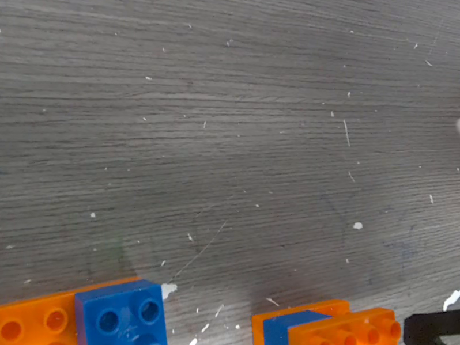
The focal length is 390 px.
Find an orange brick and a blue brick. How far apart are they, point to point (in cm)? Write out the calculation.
Orange brick: at (33, 329), depth ≈ 14.9 cm
Blue brick: at (121, 317), depth ≈ 14.2 cm
Difference in the image plane ≈ 3.6 cm
Depth difference = 14.9 − 14.2 = 0.7 cm
Distance = √(difference in the image plane² + depth difference²) = √(3.6² + 0.7²) = 3.7 cm
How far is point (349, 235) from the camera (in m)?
0.245
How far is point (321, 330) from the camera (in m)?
0.174
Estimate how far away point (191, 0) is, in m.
0.206
